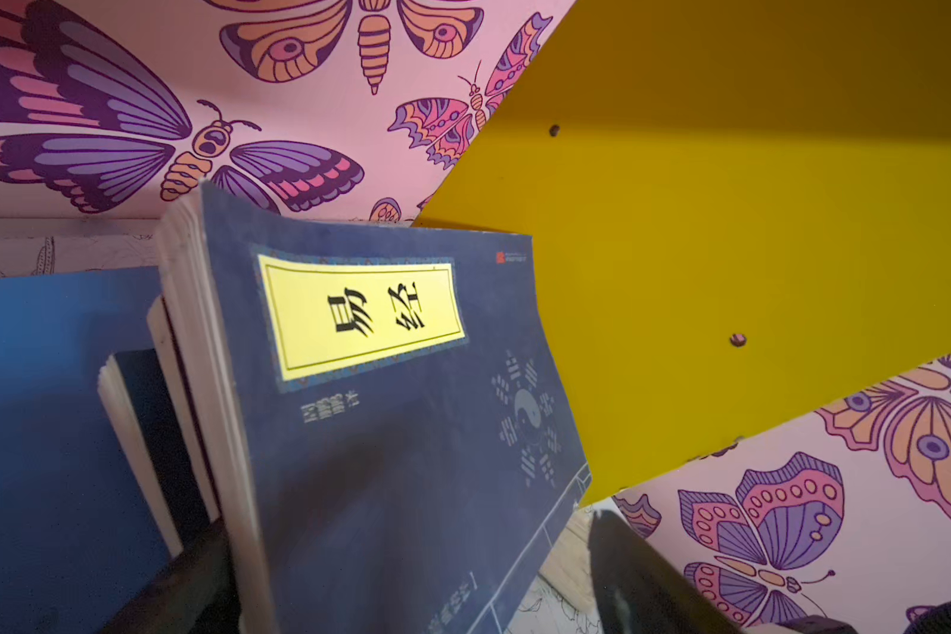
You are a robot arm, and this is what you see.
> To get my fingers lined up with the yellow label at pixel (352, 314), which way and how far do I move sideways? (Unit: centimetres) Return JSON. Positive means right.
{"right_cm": -1.9}
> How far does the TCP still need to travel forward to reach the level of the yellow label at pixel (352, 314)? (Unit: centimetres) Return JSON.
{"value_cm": 4.9}
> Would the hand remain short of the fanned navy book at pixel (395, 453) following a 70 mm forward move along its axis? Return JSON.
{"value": false}
